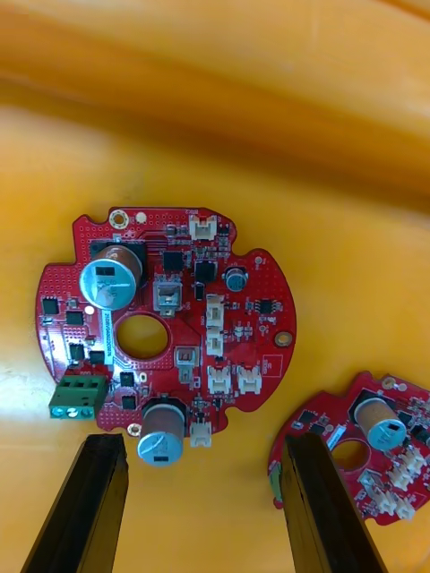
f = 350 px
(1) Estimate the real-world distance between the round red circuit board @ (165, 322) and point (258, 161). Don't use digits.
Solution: Six centimetres
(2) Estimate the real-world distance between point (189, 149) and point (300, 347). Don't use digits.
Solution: Nine centimetres
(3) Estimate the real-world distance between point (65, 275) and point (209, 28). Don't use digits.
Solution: Nine centimetres
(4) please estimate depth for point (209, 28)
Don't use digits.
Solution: Ten centimetres
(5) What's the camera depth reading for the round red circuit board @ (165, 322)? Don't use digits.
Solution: Twelve centimetres
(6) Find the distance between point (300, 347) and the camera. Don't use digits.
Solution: Fifteen centimetres
